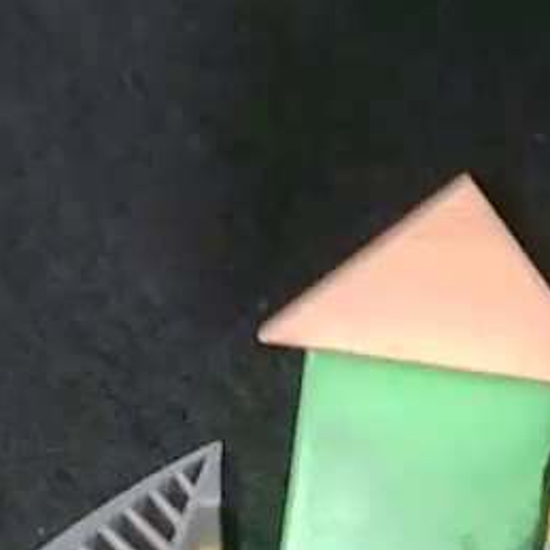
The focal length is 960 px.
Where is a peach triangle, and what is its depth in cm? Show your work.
Position in the image: (440, 283)
Endpoints: (438, 365), (465, 176)
Span in the image = √((465 - 438)² + (365 - 176)²) = 191 px
Physical span ≈ 2.5 cm
Depth = focal length × physical span / span in the image = 960 × 2.5 / 191 = 12.6 cm
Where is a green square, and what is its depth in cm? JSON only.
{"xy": [413, 489], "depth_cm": 13.2}
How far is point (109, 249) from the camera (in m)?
0.130
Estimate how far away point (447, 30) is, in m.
0.118
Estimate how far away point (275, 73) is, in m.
0.121
